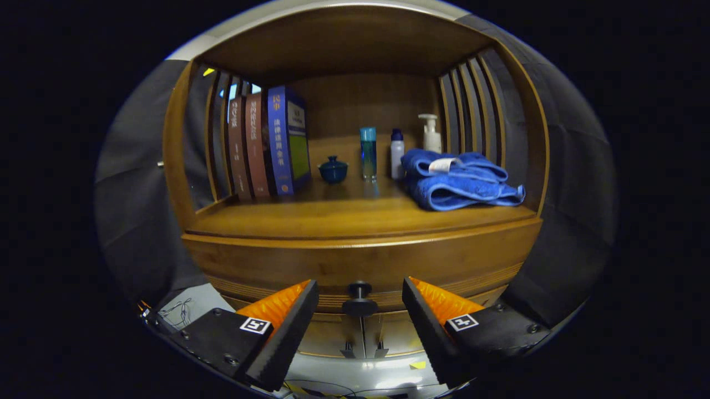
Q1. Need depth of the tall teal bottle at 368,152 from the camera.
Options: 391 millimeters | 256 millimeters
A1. 391 millimeters

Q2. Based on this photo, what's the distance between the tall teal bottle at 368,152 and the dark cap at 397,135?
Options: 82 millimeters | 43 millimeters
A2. 82 millimeters

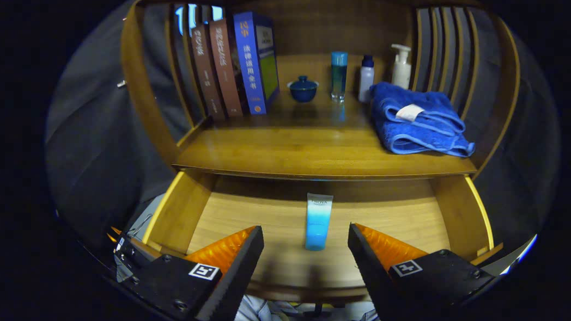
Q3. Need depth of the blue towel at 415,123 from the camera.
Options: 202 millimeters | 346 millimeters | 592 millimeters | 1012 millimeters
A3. 202 millimeters

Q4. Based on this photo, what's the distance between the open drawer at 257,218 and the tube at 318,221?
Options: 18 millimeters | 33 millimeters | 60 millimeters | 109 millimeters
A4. 109 millimeters

